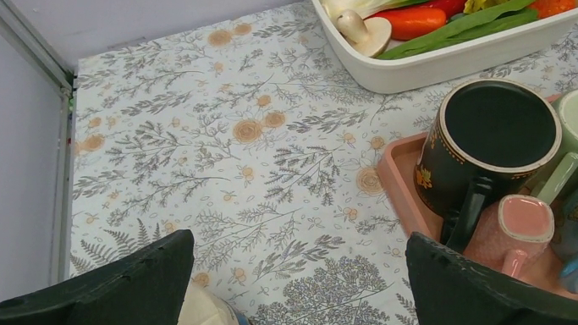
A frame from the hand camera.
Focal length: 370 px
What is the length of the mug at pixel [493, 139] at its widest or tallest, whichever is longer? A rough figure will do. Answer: Roughly 14 centimetres at its longest.
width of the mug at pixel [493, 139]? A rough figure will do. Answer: 9 centimetres
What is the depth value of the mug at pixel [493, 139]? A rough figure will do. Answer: The depth is 31 centimetres.
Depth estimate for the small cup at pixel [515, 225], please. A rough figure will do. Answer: Its depth is about 29 centimetres.
